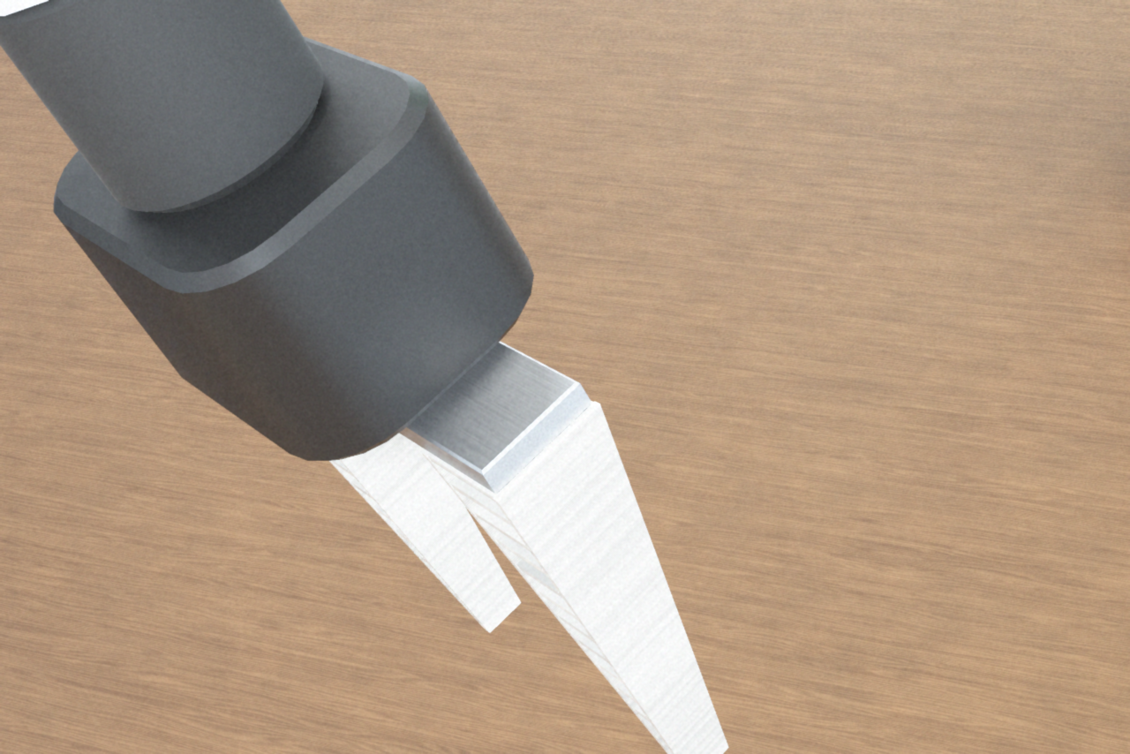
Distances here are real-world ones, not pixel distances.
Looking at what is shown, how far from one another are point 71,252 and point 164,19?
274.3 cm

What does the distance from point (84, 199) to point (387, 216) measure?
0.219ft

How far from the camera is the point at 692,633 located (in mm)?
2094

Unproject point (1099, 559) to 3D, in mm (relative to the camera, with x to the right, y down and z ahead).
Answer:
(567, 193, 2134)

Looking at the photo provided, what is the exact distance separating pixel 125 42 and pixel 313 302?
5.2 cm

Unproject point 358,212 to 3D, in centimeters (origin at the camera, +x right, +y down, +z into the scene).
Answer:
(-3.5, -2.8, 33.8)

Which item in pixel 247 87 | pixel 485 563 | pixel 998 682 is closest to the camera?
pixel 247 87

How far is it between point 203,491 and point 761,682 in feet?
2.492

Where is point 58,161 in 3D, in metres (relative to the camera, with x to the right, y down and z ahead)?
(-0.823, -0.351, 3.271)

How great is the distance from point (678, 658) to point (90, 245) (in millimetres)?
140

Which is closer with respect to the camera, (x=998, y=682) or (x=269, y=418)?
(x=269, y=418)

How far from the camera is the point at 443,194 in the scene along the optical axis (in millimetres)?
348

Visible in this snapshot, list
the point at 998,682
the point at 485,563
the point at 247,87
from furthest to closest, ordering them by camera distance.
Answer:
the point at 998,682 → the point at 485,563 → the point at 247,87

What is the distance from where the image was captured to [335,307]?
34.1cm

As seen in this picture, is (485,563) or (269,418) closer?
(269,418)

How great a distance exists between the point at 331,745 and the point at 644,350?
0.788 metres

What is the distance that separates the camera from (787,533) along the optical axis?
222.5 centimetres

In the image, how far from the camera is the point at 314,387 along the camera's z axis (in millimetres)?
347

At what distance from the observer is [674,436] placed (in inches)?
94.94

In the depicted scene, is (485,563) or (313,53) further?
(485,563)

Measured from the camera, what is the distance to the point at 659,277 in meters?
2.748

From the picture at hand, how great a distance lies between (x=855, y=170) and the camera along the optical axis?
2.967 metres

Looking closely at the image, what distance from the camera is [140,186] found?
346mm
